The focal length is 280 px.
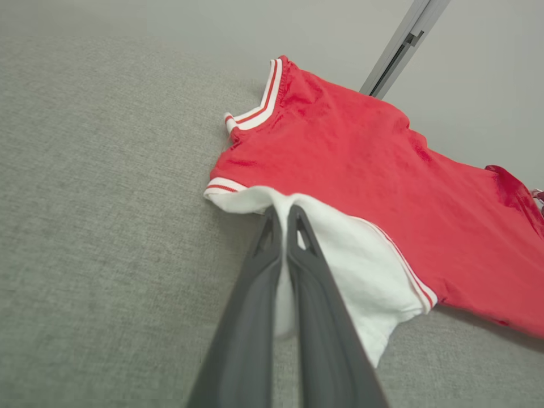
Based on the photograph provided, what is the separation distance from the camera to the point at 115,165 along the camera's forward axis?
17.6 cm

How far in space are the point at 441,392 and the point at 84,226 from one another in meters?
0.218

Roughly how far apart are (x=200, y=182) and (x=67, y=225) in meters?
0.076

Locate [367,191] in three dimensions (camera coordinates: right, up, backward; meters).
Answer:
(0.087, 0.012, -0.248)

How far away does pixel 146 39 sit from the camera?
345mm

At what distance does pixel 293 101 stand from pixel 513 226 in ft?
0.963

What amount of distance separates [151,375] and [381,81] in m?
0.763

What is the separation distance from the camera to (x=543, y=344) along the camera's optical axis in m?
0.212

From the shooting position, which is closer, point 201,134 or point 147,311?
point 147,311

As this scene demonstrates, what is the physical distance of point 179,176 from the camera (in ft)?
0.614

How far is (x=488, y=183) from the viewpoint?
14.71 inches

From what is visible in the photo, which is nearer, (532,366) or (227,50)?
(532,366)

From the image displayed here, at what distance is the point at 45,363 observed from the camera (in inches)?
4.22

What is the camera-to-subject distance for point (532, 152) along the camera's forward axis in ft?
2.437

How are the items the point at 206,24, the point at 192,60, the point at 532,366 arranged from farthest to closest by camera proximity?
1. the point at 206,24
2. the point at 192,60
3. the point at 532,366

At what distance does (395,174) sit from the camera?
28.3 centimetres

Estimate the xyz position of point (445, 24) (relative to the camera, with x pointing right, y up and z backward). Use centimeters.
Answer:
(38.1, 39.7, -56.4)

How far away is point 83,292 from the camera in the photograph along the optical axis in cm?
12.7

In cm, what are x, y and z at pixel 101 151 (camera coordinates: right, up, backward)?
(-10.7, 3.3, -18.0)

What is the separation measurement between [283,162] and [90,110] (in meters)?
0.146

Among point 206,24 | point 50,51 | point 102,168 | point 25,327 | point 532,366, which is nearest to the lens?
point 25,327

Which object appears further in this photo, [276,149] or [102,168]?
[276,149]
